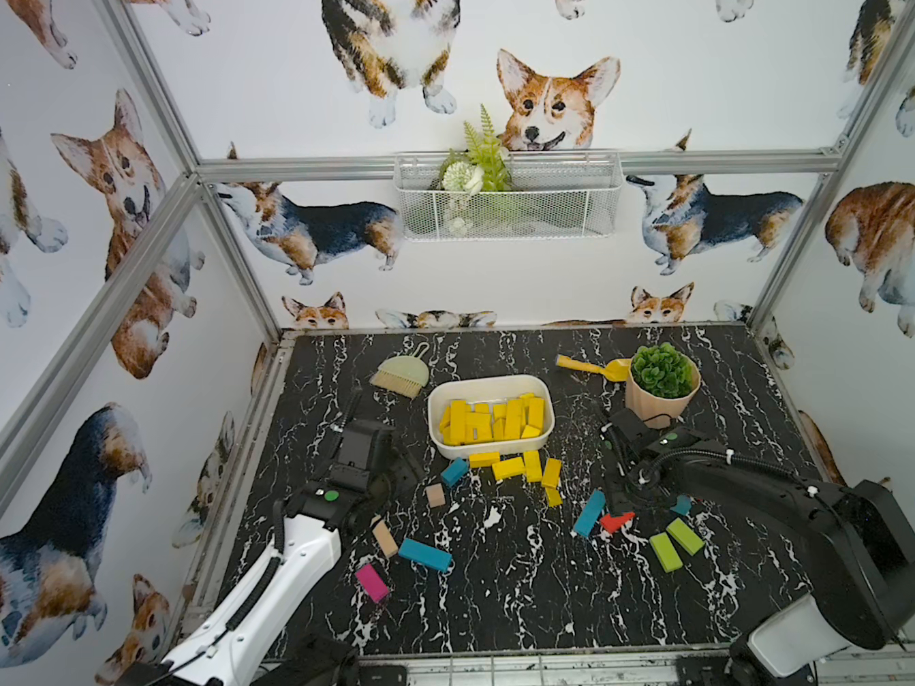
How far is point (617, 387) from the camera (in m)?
1.13
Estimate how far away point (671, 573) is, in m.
0.87
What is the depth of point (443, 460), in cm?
100.9
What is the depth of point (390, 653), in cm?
79.1
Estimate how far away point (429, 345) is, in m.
1.21
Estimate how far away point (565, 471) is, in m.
1.00
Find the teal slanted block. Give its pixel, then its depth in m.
(590, 511), 0.938 m
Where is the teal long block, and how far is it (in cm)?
(429, 556), 87.9 cm
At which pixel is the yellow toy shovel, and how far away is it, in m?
(616, 371), 1.158 m
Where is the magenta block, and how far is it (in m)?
(367, 576), 0.862 m
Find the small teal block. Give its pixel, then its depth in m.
(456, 470), 0.976 m
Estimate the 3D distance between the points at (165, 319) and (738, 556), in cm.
106.0
